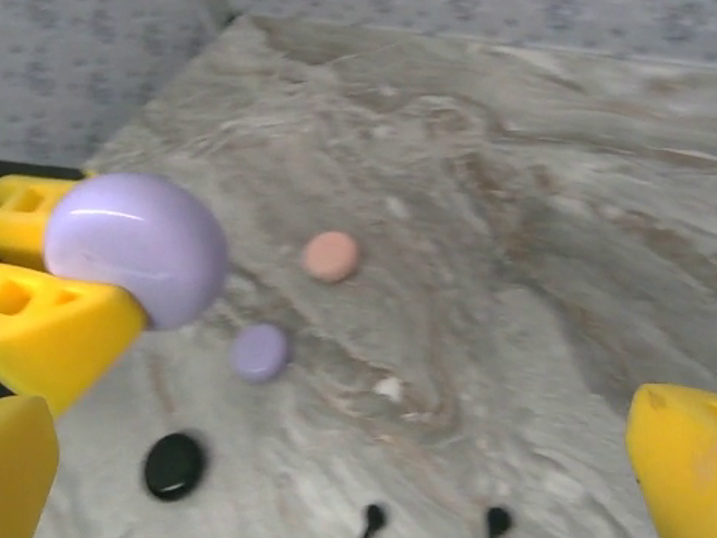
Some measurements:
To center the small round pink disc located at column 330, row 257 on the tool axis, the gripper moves 0.3 centimeters left and 19.8 centimeters down.
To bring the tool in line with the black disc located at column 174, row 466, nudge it left.
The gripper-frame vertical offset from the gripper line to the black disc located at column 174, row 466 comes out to 29.4 centimeters down.
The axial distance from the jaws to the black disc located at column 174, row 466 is 23.7 centimeters.
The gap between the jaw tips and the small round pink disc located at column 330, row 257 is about 42.7 centimeters.
